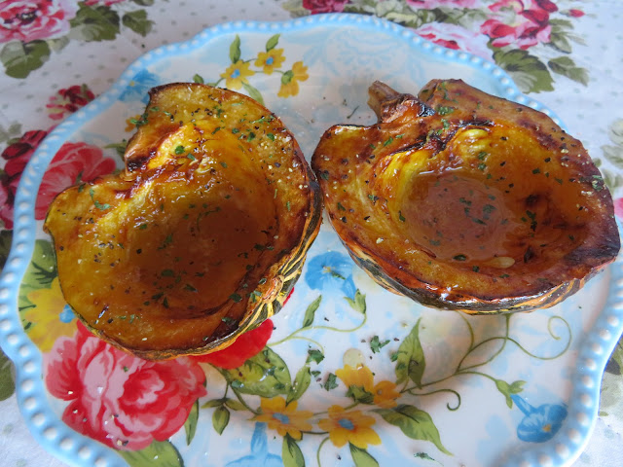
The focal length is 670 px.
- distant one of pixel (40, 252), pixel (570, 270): Pixel (40, 252).
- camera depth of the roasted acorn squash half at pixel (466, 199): 10.9 inches.
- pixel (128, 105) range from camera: 12.2 inches.
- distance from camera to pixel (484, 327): 10.7 inches.
